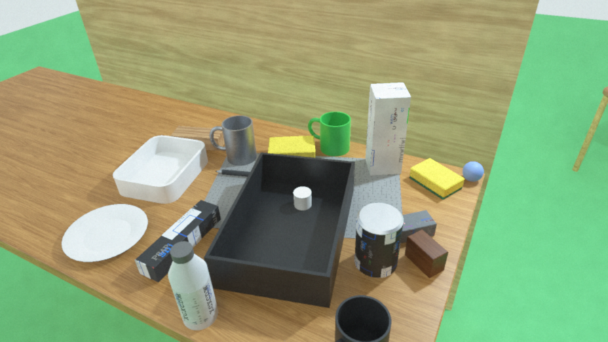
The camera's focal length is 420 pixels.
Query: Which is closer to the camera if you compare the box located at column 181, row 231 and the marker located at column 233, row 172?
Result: the box
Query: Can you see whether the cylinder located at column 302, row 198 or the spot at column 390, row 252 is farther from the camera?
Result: the cylinder located at column 302, row 198
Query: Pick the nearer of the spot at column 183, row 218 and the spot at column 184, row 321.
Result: the spot at column 184, row 321
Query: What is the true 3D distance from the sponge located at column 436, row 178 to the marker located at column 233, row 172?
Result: 44.0 cm
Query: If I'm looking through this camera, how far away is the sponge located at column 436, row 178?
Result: 88.0 cm
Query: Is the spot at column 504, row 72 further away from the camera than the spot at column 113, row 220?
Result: yes
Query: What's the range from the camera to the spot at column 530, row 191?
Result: 210.3 cm
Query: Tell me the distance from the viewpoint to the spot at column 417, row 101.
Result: 117.8 cm
